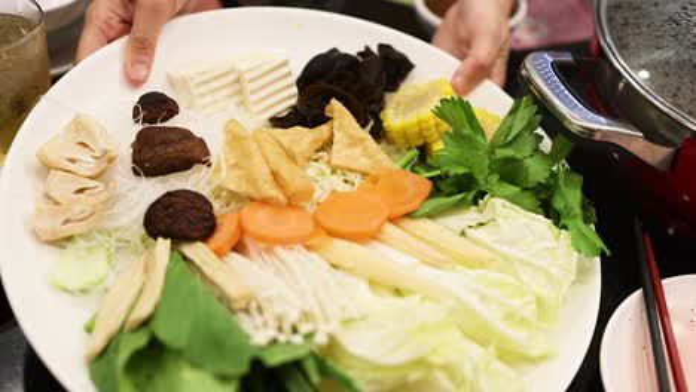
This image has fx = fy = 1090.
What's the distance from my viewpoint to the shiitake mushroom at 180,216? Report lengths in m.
Looks like 0.589 metres.

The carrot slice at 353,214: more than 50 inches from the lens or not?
no

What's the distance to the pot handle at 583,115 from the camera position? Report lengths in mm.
Depth: 631 millimetres.

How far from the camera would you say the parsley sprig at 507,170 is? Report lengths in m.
The camera is 0.664 metres from the parsley sprig at 507,170.

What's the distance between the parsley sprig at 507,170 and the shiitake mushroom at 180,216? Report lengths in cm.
Roughly 20.3 centimetres in a straight line.

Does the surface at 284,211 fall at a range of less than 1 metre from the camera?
yes

